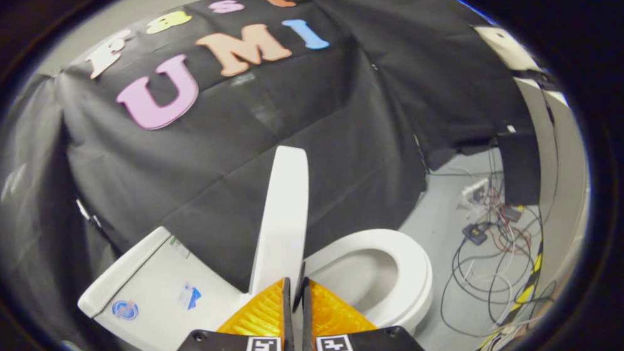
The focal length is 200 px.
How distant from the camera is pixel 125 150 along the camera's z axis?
0.48m

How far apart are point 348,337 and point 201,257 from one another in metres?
0.69

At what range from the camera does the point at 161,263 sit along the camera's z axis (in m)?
0.29

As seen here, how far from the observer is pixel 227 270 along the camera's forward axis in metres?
0.60

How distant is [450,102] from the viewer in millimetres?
839

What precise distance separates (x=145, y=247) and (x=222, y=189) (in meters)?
0.36

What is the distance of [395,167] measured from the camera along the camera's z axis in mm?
940

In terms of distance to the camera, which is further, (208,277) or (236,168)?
(236,168)

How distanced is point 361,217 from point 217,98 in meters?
0.78

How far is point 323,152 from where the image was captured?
794mm

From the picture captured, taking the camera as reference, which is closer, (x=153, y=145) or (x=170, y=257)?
(x=170, y=257)

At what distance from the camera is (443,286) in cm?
43.7

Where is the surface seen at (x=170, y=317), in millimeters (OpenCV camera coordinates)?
(-239, 268, 199)

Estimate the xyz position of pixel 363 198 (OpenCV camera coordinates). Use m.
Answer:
(0.225, 0.108, 0.859)

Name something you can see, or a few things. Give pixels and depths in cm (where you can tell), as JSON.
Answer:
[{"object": "toilet lid", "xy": [282, 218]}, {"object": "open seat", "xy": [391, 275]}, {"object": "tank", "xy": [153, 286], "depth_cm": 22.2}]

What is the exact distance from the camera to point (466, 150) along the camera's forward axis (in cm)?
91.7

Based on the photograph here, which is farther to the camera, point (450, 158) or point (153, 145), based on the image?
point (450, 158)

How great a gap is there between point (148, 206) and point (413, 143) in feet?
4.06
